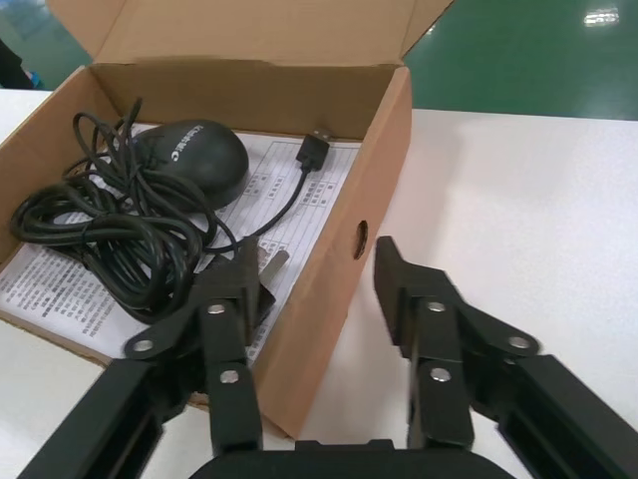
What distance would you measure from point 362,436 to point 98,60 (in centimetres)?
28.5

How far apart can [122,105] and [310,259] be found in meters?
0.232

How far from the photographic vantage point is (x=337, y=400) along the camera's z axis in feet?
0.574

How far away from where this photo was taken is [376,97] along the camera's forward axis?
230 millimetres

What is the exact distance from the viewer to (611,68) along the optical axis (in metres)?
1.214

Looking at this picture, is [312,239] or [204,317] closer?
[204,317]

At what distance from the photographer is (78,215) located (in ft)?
0.878

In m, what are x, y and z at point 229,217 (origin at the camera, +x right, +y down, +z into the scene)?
(-0.050, -0.012, 0.240)

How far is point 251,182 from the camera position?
0.253 meters

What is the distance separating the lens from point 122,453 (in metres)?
0.081

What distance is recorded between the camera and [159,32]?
0.904 feet

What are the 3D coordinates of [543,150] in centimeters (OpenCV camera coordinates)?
(11.1, -4.4, 22.1)

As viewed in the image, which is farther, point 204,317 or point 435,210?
point 435,210

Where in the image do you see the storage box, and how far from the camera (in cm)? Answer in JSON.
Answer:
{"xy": [333, 264], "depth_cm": 16.4}

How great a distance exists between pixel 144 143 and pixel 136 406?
0.191 meters

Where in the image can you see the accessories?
[139,215]

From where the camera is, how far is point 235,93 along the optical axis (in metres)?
0.263

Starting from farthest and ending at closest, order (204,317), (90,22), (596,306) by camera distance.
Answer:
1. (90,22)
2. (596,306)
3. (204,317)

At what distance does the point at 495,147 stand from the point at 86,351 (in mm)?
224
